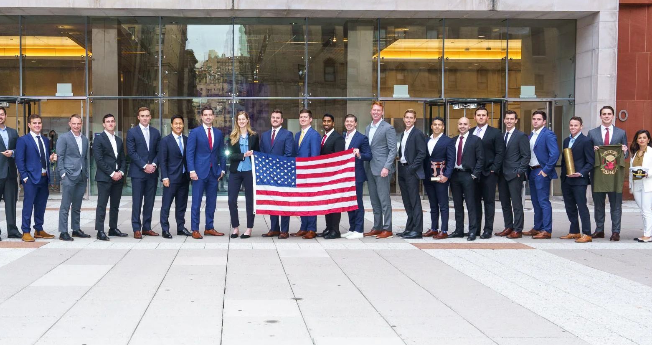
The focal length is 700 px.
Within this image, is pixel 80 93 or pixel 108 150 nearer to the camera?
pixel 108 150

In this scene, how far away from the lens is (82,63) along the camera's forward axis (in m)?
19.6

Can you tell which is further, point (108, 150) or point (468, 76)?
point (468, 76)

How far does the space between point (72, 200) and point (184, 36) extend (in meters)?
9.80

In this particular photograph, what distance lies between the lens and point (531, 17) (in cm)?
2043

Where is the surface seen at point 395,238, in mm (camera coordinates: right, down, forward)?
(1155, 1119, 11900)

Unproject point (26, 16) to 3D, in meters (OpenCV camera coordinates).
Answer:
(-8.52, -4.44, 19.15)

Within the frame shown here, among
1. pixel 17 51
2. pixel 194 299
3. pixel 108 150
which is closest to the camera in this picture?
pixel 194 299

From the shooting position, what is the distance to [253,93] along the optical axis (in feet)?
66.2

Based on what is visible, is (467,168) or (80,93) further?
(80,93)

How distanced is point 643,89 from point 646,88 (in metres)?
0.08

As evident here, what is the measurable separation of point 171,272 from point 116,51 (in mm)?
13191

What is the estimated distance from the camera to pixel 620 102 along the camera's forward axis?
20139 mm

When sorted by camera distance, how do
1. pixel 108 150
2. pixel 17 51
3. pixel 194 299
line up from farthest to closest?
pixel 17 51, pixel 108 150, pixel 194 299

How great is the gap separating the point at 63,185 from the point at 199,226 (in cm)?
276

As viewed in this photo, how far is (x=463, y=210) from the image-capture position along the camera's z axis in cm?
1186

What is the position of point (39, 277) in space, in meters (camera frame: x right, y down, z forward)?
(-3.27, 1.21, 7.66)

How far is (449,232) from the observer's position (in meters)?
13.1

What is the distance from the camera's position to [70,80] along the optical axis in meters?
19.7

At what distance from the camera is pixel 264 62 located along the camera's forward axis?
20.2m

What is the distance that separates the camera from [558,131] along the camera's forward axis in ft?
69.5

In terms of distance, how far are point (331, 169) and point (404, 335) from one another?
20.3 feet

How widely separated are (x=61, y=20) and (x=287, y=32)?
256 inches
